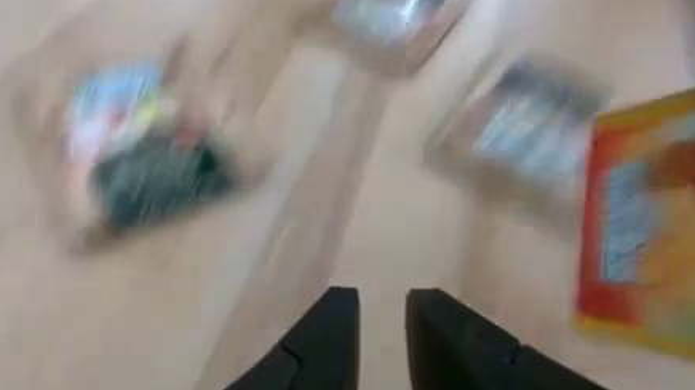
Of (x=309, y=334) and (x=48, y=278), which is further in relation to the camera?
(x=48, y=278)

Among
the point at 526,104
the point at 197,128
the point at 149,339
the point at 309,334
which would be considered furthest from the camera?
the point at 526,104

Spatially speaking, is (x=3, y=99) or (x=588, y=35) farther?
(x=588, y=35)

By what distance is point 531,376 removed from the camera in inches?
2.58

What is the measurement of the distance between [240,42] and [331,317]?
0.166 m

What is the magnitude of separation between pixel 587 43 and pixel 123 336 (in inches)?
9.73

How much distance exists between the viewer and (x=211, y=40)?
0.719ft

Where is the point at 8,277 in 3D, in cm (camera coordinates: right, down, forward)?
(-9.3, 2.3, 13.8)

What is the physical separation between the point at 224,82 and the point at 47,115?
0.064 metres

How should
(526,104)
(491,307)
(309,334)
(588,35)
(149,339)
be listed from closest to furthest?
(309,334), (149,339), (491,307), (526,104), (588,35)

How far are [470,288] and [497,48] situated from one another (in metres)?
0.136

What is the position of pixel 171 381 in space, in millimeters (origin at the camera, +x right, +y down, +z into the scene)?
(-45, 47, 128)

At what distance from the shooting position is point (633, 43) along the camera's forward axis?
0.889ft

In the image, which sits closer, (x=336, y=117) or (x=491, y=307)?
(x=491, y=307)

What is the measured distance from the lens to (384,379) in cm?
13.7

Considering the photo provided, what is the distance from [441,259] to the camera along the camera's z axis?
165 mm

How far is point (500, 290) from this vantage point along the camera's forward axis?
16.1cm

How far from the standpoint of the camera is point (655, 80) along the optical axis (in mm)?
252

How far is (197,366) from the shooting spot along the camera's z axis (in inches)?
5.17

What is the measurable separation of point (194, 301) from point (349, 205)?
2.32 inches

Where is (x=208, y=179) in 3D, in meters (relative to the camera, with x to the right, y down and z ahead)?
(-0.045, -0.005, 0.167)

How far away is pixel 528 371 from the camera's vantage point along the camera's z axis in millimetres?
67

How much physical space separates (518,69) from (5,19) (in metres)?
0.220
